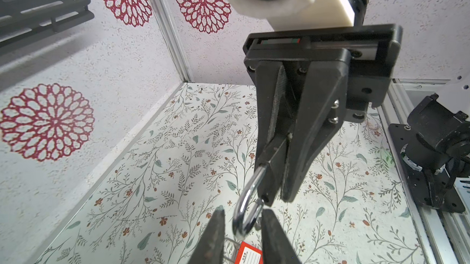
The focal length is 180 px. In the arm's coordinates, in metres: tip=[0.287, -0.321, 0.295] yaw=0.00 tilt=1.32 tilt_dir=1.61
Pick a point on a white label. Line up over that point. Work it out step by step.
White label: at (250, 261)
Where the gripper would land: (241, 220)
Offset right in the image ≈ -0.028 m, after correcting for the viewing angle (in raw pixels, the point is right of the landing spot)
Offset up in the image ≈ 0.040 m, after correcting for the viewing angle (in raw pixels, the point is below the landing spot)
Image right, in the arm's axes = (cos(yaw), sin(yaw)) = (cos(0.00), sin(0.00)) = (1.000, 0.000)
Image up, in the arm's axes = (-sin(yaw), cos(yaw)) = (0.000, 1.000)
Move = offset right × image right + offset up × image up = -0.028 × (1.000, 0.000) + 0.040 × (0.000, 1.000) = (-0.028, 0.040) m
New position = tip + move = (0.287, -0.321) + (-0.028, 0.040) = (0.259, -0.281) m
Distance to move = √((-0.028)² + 0.040²) = 0.049 m
Lined up before moving (within 0.02 m)? 0.049 ≥ 0.02, so no
